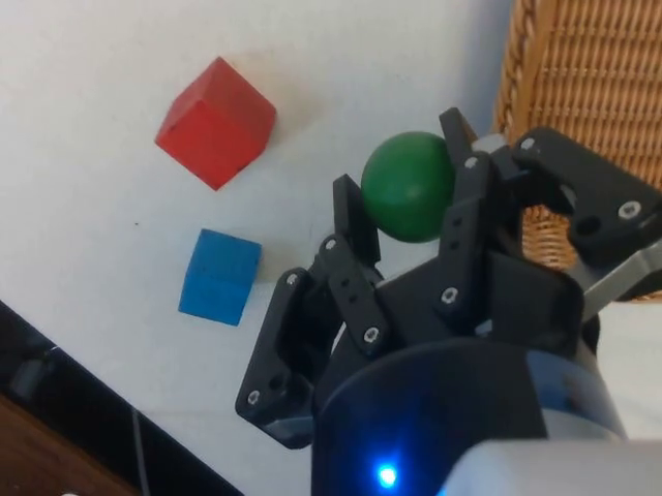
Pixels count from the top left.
Is the separation between the point at (x=199, y=83) and the camera under 80 cm? Return a boolean. Answer: True
Work out how far the point at (x=162, y=244) is from the camera's viewpoint. Answer in cm. Answer: Approx. 51.3 cm
What distance separates the point at (x=630, y=355) from the camera (cm)? Answer: Approx. 56.1 cm
